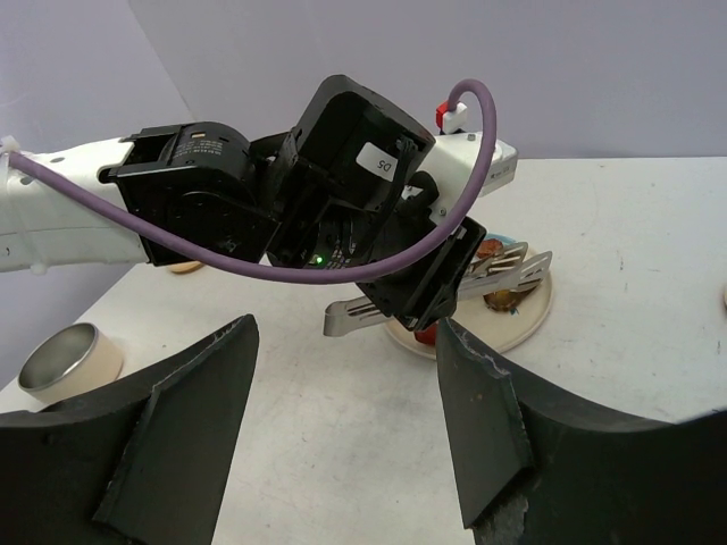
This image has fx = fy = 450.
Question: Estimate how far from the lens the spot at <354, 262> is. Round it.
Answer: 29 cm

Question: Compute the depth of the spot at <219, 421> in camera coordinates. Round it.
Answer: 11 cm

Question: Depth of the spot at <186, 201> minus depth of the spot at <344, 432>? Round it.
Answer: -24 cm

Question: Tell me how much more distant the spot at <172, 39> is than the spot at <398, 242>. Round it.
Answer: 57 cm

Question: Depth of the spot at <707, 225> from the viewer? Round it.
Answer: 52 cm

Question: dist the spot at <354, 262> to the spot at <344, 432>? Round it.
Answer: 25 cm

